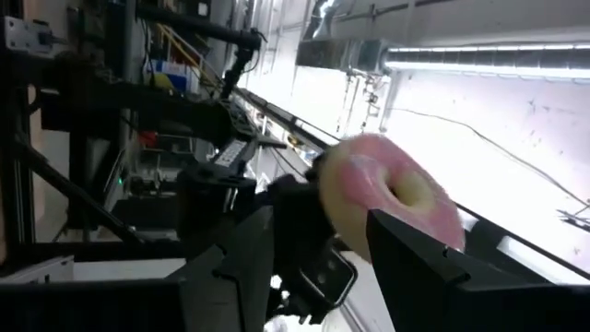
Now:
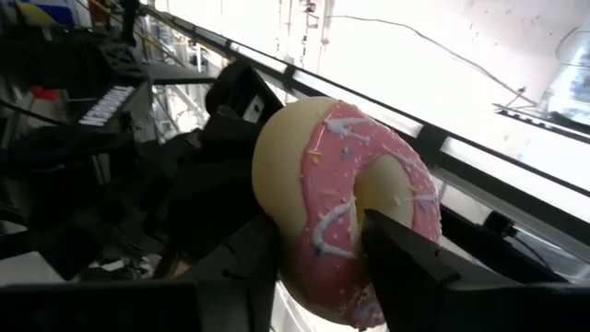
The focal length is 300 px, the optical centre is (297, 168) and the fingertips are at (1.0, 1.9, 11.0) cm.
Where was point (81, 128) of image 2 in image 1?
[216, 166]
